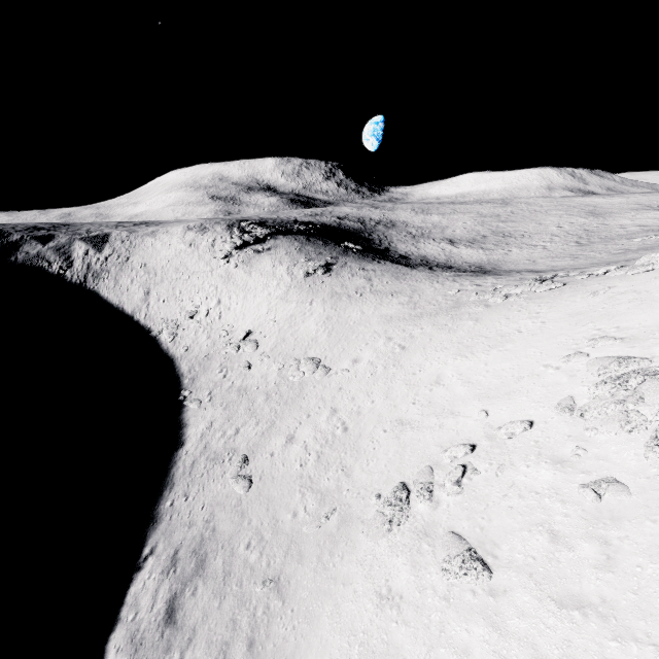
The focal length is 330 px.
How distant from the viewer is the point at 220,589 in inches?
501

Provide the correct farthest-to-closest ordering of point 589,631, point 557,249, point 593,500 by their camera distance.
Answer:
point 557,249 → point 593,500 → point 589,631

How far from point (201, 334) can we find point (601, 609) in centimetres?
3758

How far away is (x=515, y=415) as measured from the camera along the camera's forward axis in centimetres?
1321

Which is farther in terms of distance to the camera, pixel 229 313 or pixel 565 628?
pixel 229 313

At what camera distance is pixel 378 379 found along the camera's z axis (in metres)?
22.6

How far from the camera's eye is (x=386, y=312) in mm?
31297

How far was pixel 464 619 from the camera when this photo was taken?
804 cm

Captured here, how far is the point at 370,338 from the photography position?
28234 mm

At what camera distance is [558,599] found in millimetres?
7238

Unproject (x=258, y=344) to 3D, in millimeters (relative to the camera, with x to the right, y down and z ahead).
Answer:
(-7318, 1549, 34188)

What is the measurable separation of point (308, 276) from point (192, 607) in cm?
3424

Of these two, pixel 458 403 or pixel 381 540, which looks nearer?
pixel 381 540

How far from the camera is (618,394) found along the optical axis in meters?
10.4

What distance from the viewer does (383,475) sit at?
571 inches

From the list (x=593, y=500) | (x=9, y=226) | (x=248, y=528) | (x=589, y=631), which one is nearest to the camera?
(x=589, y=631)

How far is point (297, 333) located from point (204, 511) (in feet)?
63.0

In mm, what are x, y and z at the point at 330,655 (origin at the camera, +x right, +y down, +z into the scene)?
(14, 8786, 8883)

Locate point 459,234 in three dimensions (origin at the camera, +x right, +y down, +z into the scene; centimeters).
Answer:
(2614, -1911, 6612)

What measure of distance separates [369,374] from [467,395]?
841 cm

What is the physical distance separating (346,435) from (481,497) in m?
9.06

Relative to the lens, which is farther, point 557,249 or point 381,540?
point 557,249

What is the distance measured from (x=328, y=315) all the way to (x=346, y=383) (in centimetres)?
1202
